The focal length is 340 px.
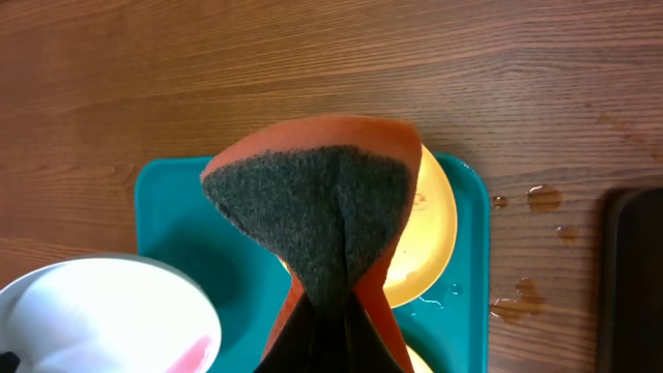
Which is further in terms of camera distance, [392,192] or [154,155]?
[154,155]

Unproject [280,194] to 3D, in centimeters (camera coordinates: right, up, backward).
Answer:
(-1.0, -0.2, -7.3)

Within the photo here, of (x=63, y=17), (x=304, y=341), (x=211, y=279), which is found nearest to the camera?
(x=304, y=341)

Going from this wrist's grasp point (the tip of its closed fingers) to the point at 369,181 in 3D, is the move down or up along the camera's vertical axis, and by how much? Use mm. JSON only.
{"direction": "up", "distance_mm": 36}

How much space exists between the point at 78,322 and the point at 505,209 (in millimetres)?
397

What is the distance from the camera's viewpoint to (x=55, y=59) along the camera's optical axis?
1.588ft

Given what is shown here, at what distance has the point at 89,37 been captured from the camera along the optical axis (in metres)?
0.456

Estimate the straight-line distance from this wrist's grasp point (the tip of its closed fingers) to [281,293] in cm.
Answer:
30.0

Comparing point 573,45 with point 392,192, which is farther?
point 573,45

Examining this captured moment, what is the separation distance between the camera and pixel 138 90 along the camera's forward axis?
433 millimetres

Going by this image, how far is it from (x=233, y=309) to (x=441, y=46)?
0.364 meters

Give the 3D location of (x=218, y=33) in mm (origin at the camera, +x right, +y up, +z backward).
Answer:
(-126, 174, -383)

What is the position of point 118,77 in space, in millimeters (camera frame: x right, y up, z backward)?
(-278, 143, -443)

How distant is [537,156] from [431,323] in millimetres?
179

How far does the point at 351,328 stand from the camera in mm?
70

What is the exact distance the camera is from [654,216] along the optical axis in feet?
0.832

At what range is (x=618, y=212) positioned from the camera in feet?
0.841

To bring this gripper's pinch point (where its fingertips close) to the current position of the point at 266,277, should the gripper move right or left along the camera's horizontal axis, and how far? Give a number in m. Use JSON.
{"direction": "left", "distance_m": 0.070}

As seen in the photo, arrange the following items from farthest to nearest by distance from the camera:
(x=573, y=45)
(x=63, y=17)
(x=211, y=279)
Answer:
(x=63, y=17), (x=211, y=279), (x=573, y=45)

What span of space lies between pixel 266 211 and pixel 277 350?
2.8 cm

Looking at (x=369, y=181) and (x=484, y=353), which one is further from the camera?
(x=484, y=353)

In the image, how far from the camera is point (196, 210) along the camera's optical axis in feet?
1.346

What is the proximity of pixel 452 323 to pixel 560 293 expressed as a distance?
3.74 inches

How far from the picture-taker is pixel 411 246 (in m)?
0.312

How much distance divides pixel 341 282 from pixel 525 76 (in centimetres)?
28.4

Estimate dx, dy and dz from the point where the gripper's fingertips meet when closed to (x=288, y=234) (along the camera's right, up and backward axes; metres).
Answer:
(-0.009, 0.024, 0.019)

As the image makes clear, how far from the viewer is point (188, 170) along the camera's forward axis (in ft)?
1.332
